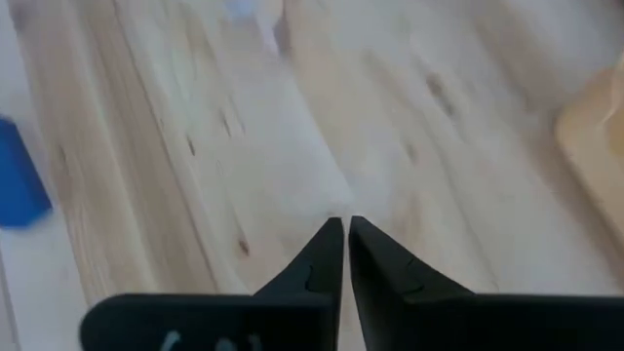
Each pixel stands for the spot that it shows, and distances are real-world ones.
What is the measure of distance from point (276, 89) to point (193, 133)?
68 mm

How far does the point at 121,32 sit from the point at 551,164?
13.16 inches

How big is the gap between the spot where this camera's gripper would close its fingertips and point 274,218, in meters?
0.10

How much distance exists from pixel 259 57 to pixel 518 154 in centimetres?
19.6

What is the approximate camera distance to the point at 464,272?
0.19m

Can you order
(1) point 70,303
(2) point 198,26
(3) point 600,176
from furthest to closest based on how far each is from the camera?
1. (2) point 198,26
2. (1) point 70,303
3. (3) point 600,176

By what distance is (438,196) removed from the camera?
20.5 centimetres

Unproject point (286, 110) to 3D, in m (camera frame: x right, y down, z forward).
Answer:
(-0.019, -0.048, 0.227)

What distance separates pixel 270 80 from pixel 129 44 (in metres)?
0.12

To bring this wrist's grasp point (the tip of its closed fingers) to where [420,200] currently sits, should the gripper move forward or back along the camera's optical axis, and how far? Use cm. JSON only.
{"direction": "forward", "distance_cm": 9.6}

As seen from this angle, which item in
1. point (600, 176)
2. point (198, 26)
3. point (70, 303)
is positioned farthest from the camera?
point (198, 26)

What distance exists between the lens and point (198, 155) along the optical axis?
222 mm

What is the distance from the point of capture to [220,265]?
0.20 m

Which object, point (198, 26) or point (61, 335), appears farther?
point (198, 26)

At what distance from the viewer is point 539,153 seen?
0.682ft

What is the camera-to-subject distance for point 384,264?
70 mm

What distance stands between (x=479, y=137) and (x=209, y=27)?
8.64 inches

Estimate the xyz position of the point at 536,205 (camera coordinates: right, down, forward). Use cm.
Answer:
(14.4, 1.8, 20.0)

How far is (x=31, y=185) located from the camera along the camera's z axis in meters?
0.21

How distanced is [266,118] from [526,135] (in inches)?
7.05

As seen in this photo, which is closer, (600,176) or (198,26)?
(600,176)

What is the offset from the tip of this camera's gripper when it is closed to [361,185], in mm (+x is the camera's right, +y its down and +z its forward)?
(22, -13, 101)

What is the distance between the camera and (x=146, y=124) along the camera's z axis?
23.0 cm

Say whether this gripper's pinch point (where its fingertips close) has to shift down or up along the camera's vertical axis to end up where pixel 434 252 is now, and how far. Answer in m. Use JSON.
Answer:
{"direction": "down", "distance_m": 0.029}

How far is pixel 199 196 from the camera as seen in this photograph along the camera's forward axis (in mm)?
214

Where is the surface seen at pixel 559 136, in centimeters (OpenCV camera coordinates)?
(15.5, -2.5, 19.5)

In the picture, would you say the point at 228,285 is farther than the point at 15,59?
No
